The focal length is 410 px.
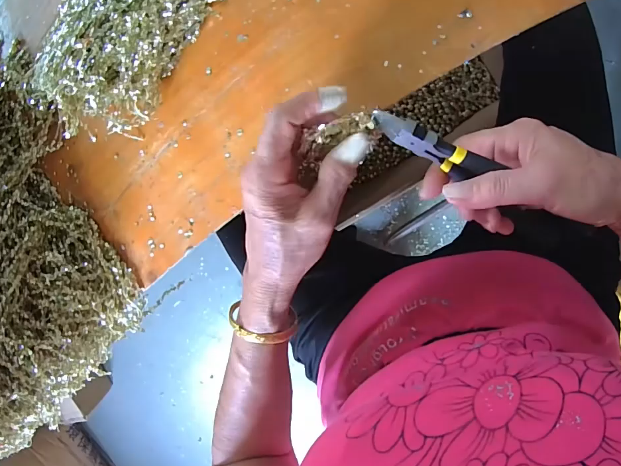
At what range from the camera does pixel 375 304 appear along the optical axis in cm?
37.3

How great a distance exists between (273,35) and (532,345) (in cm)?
30.3

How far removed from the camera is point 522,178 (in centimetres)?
19.8

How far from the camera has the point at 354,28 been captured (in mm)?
288

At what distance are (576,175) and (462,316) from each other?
157 millimetres

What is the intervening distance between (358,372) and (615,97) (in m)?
0.86

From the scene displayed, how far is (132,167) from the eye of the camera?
367mm

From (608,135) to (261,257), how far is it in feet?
1.27

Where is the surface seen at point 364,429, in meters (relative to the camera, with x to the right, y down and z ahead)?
(0.026, 0.104, 0.198)

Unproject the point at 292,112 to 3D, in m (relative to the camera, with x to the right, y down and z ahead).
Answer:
(-0.011, -0.068, 0.224)

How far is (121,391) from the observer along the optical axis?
4.302 ft

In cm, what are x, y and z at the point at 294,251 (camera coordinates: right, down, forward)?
(-1.0, 1.1, 25.3)

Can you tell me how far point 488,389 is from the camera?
0.19m

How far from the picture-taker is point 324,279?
47.1cm

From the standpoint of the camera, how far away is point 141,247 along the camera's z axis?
1.278 ft

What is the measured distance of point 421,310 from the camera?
321 mm
